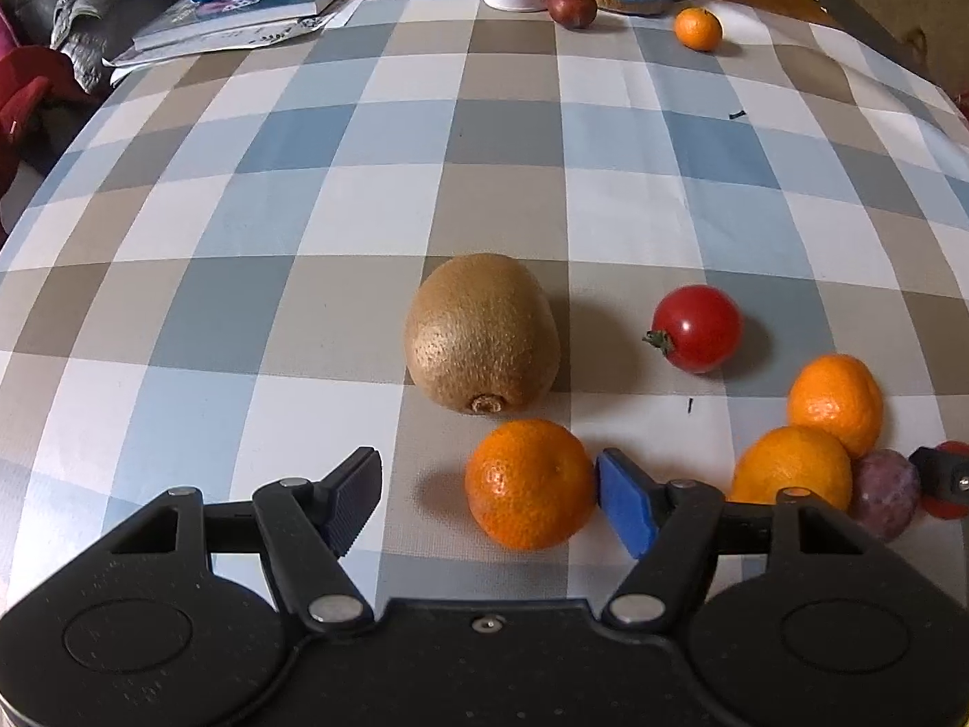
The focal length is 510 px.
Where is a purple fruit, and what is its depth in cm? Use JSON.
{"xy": [883, 478], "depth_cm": 13.5}
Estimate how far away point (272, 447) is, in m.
0.181
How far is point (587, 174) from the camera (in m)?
0.250
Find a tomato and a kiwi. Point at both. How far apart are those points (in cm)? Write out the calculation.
Tomato: at (696, 322), depth ~ 17.4 cm
Kiwi: at (483, 351), depth ~ 15.2 cm
Offset in the image plane ~ 7.7 cm
Depth offset = 17.4 - 15.2 = 2.2 cm
Straight-line distance = sqrt(offset in the image plane**2 + depth offset**2) = sqrt(7.7**2 + 2.2**2) = 8.0 cm
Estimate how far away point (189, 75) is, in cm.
34.4
